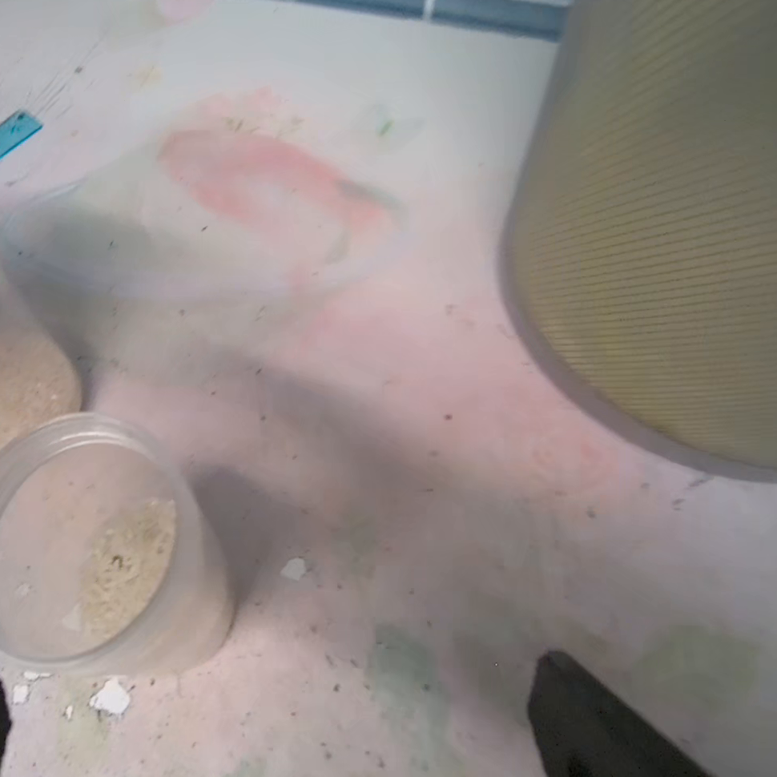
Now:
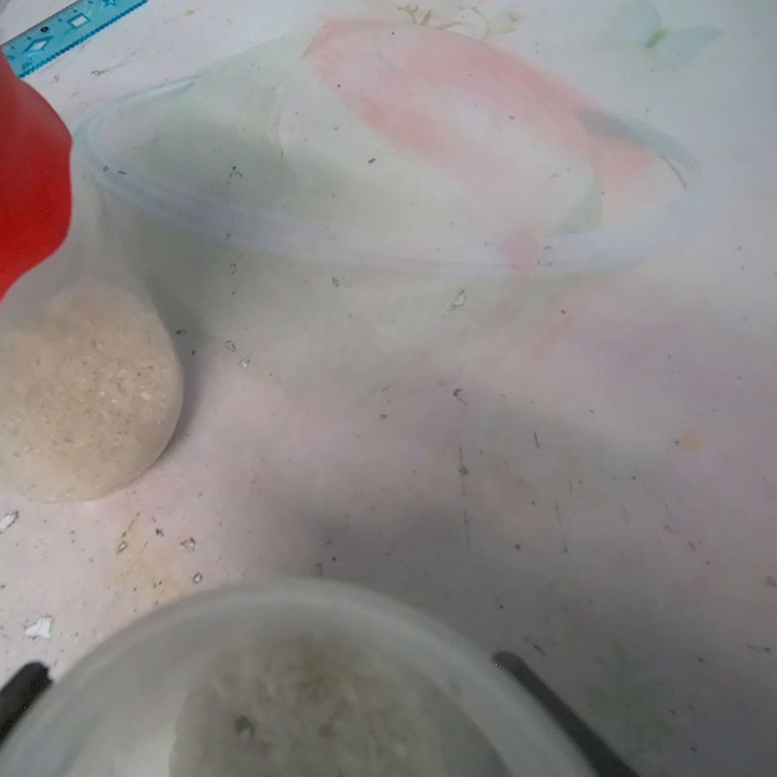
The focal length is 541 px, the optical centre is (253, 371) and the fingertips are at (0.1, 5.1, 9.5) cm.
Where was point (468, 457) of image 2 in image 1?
[265, 410]
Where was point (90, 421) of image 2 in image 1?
[19, 418]
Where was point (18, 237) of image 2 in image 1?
out of view
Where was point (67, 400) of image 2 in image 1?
[4, 407]
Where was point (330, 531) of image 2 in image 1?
[181, 466]
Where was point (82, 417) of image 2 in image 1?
[14, 416]
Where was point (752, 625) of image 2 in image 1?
[423, 478]
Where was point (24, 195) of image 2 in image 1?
out of view
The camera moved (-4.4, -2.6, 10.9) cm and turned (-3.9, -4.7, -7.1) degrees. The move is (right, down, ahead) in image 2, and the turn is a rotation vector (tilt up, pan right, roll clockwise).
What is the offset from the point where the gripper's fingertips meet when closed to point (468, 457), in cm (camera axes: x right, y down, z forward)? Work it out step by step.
In image 1: (265, 410)
Lens distortion: small
Without the rotation = (265, 410) rotated by (3.9, 4.7, 7.1) degrees = (307, 377)
Shift in x = 307 - 468 = -161 px
Pixels from centre = 307 - 253 = 54 px
Depth = (focal length * move right - pixels from centre * move ahead) / shift = (541 * (-4.4) - 54 * 10.9) / (-161) = (-2380.4 - 588.6) / (-161) = -2969 / (-161) = 18.4 cm
Right of the camera ≈ 7.3 cm
Down from the camera ≈ 2.7 cm
Offset = (right, down, depth) - fingertips = (7.3, 2.7, 18.4) - (0.1, 5.1, 9.5) = (7.2, -2.4, 8.9) cm
Between the fingers? no
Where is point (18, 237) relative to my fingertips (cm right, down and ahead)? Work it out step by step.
In image 1: out of view, so can't triangulate
Depth by eye ≈ 9.2 cm
Right of the camera ≈ -4.0 cm
Down from the camera ≈ -2.1 cm
Offset = (right, down, depth) - fingertips = (-4.0, -2.1, 9.2) - (0.1, 5.1, 9.5) = (-4.1, -7.2, -0.3) cm
Between the fingers? no
